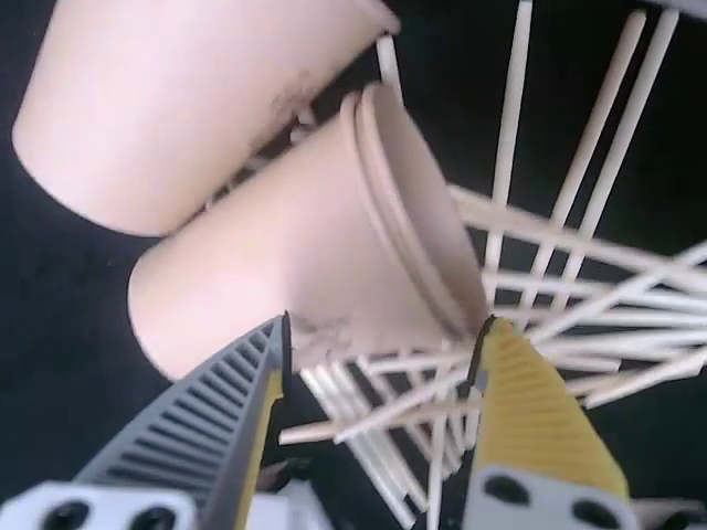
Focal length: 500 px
**Question:** At what distance from the camera does the surface at (44, 46) appear?
A. 12.4cm
B. 6.1cm
C. 3.0cm
D. 1.5cm
**Answer:** A

**Question:** camera distance: the surface at (550, 236) less than the surface at (55, 122)?
A. Yes
B. No
**Answer:** B

**Question:** Estimate the distance from the camera to the surface at (335, 318).
A. 5.9cm
B. 12.7cm
**Answer:** B

**Question:** depth of the surface at (246, 366)
A. 10.6cm
B. 18.9cm
**Answer:** A

**Question:** Looking at this photo, what's the depth of the surface at (639, 437)?
A. 24.1cm
B. 94.1cm
C. 185.9cm
D. 47.7cm
**Answer:** A

